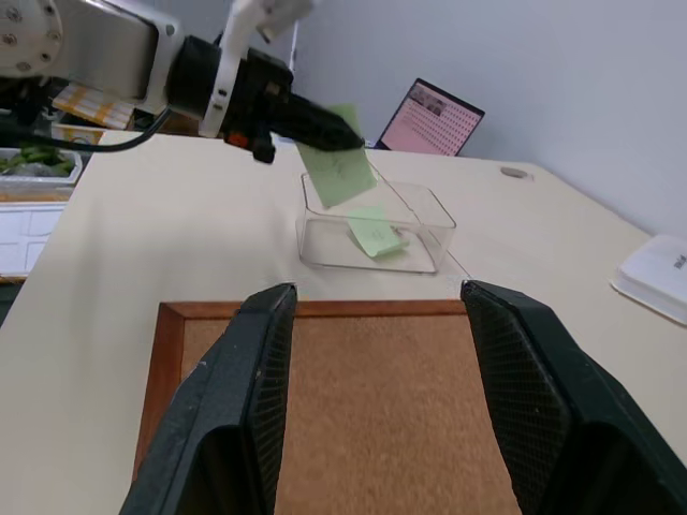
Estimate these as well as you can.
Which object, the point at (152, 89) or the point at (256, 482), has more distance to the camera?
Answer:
point at (152, 89)
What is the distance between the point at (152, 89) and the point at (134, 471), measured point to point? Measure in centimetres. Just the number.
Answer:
21.3
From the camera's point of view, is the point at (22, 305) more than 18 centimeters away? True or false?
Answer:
True.
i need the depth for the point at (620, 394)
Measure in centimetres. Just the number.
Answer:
6.2
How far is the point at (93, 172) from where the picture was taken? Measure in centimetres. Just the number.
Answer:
49.2
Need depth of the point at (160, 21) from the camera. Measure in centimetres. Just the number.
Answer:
24.1
